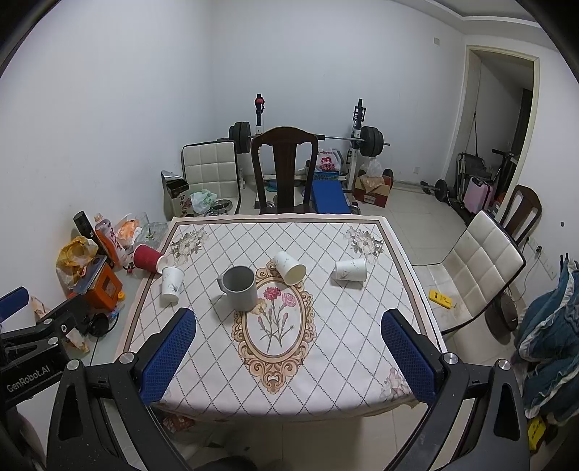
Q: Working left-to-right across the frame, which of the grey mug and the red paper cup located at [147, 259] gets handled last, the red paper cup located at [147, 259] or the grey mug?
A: the grey mug
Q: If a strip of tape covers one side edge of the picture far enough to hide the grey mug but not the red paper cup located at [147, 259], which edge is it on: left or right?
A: right
